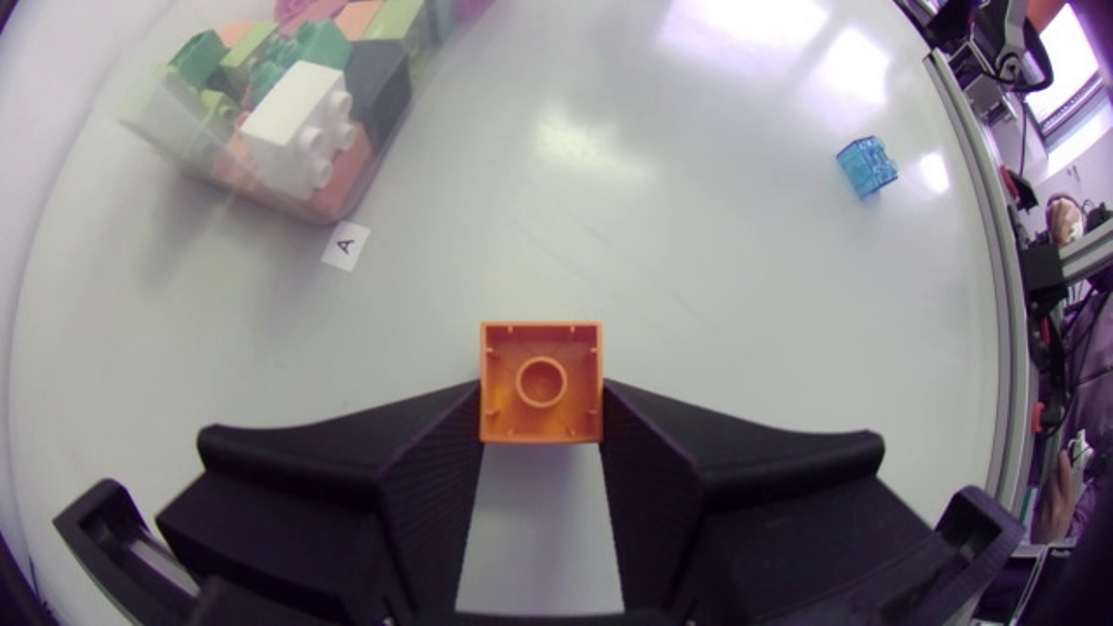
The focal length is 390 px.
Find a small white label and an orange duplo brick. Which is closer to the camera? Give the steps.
Small white label: pixel (345, 247), depth: about 13.8 cm
Orange duplo brick: pixel (541, 383), depth: about 10.8 cm
Compare the depths: 10.8 < 13.8
Closer: orange duplo brick
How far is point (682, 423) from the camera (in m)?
0.063
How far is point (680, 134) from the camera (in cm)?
16.8
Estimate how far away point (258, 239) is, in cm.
13.5
